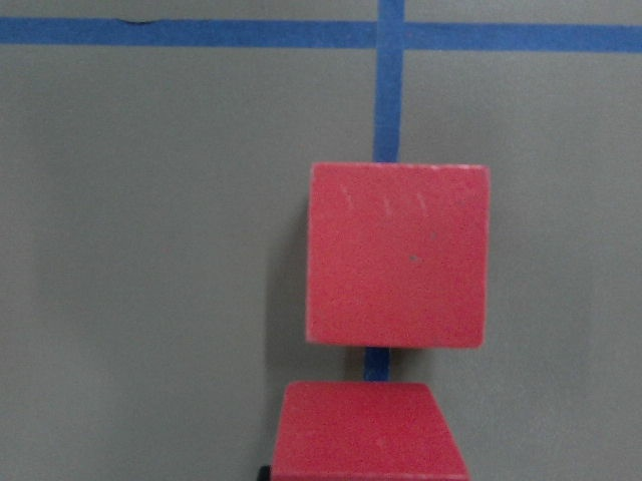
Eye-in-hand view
Q: Give me the depth of the point at column 207, row 25.
A: About 6.9 in from the camera.
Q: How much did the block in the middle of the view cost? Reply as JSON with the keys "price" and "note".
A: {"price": null, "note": "The photo can't show what the block cost."}
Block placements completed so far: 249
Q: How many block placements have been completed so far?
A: So far, 249 block placements have been completed.
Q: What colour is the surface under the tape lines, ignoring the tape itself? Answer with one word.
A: Grey
Q: Which one is farther, camera-wise: the resting red block at column 399, row 257 or the point at column 18, row 136?
A: The more distant is the point at column 18, row 136.
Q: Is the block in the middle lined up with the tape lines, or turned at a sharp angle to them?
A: Roughly lined up
Q: Depth estimate for the held red block at column 370, row 432, please.
A: Roughly 5.2 in from the viewpoint.
